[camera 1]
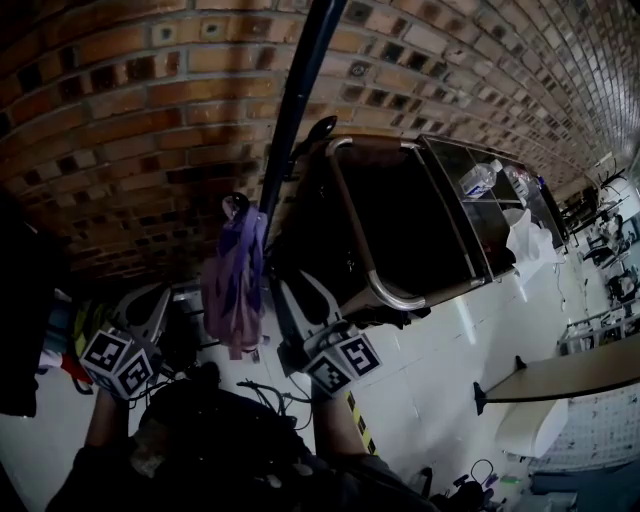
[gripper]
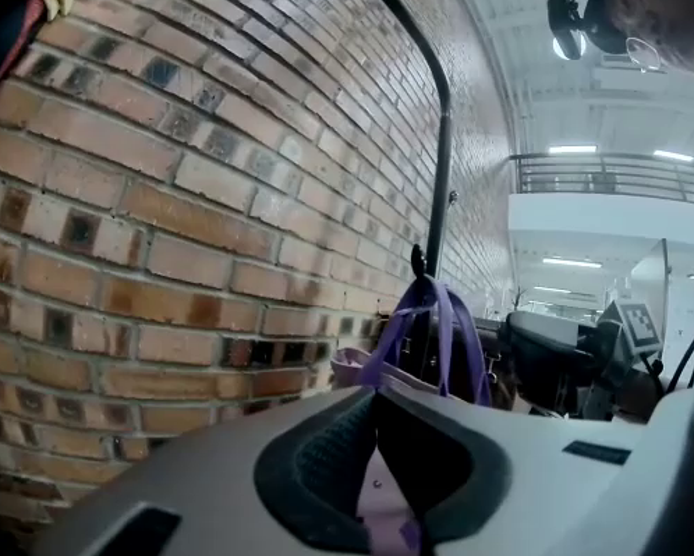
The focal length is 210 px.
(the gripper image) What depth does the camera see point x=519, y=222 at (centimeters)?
about 274.0 cm
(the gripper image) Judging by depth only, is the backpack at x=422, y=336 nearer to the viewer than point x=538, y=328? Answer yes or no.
no
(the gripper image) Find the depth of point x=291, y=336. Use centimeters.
about 41.1 cm
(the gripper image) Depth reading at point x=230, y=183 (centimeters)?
about 30.6 cm
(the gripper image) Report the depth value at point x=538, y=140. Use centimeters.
about 308.0 cm
